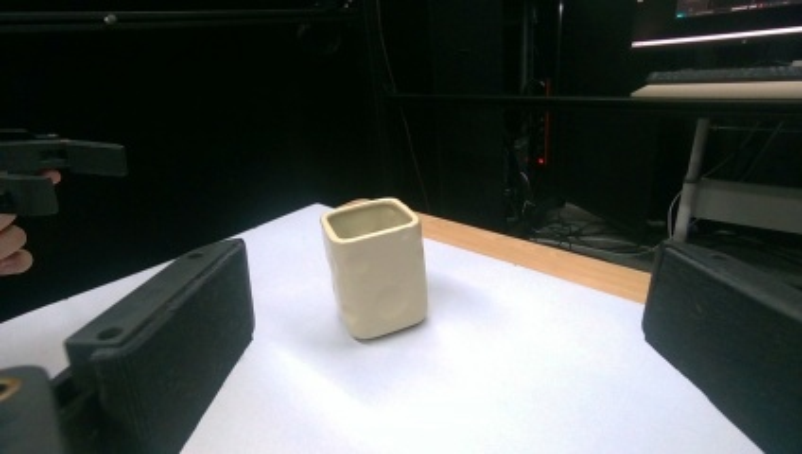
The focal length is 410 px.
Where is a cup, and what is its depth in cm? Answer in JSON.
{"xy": [375, 265], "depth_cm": 35.1}
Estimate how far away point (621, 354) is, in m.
0.343
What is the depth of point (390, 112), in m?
1.622
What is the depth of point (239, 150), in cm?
135.2
